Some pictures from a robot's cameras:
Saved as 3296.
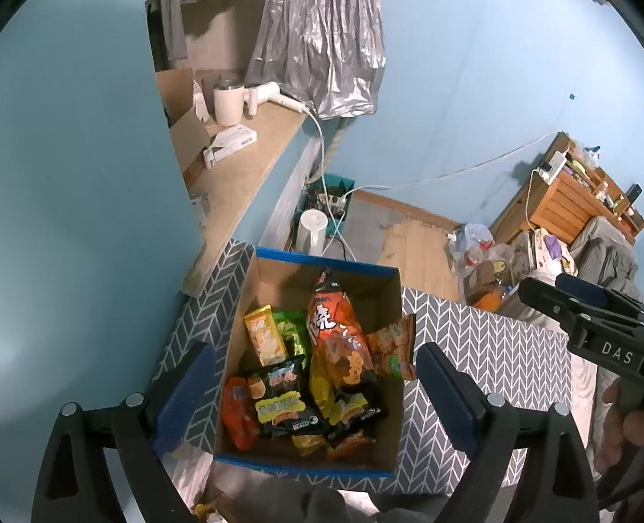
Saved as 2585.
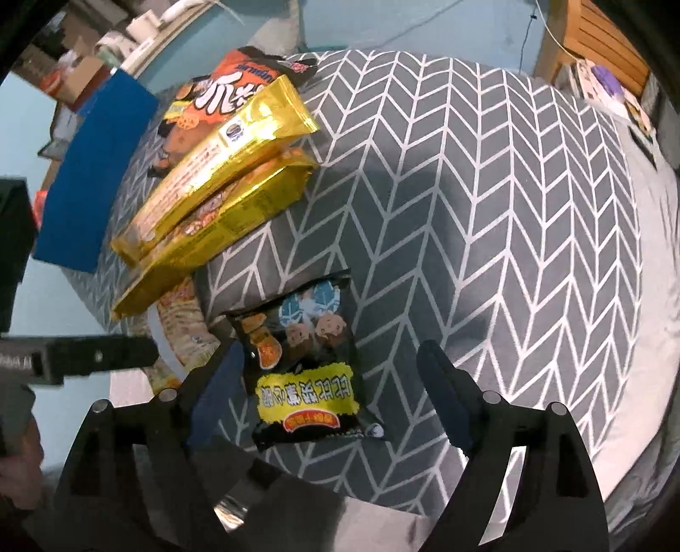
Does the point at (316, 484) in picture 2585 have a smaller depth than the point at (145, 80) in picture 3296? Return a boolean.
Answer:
True
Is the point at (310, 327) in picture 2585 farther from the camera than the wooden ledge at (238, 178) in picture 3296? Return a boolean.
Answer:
False
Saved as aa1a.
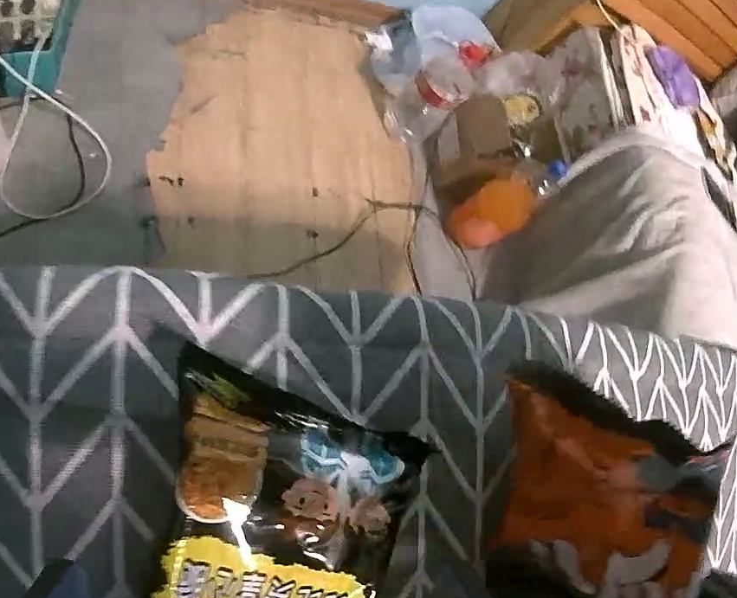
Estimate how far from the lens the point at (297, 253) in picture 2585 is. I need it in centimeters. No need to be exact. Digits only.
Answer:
18
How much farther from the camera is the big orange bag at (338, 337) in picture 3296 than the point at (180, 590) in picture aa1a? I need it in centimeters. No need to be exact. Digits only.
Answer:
18
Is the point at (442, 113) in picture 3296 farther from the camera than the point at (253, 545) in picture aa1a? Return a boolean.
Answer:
True
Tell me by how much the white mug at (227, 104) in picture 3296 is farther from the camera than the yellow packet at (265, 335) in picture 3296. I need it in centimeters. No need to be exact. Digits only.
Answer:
26
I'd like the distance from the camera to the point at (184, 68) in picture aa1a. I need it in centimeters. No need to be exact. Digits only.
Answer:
96
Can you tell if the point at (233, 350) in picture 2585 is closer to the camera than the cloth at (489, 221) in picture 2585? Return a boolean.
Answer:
True
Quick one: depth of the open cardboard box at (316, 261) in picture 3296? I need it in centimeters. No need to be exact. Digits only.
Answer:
38
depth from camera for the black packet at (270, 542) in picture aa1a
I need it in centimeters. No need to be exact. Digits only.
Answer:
13
